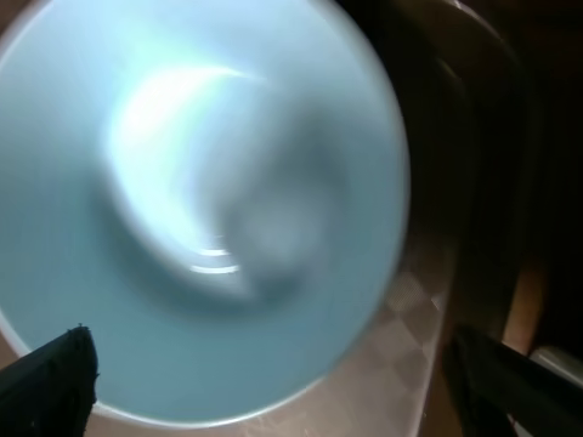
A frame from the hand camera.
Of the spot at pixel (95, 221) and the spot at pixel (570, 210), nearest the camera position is the spot at pixel (570, 210).
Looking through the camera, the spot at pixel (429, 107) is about 5 inches away.
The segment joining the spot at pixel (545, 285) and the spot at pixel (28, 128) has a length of 7 inches.
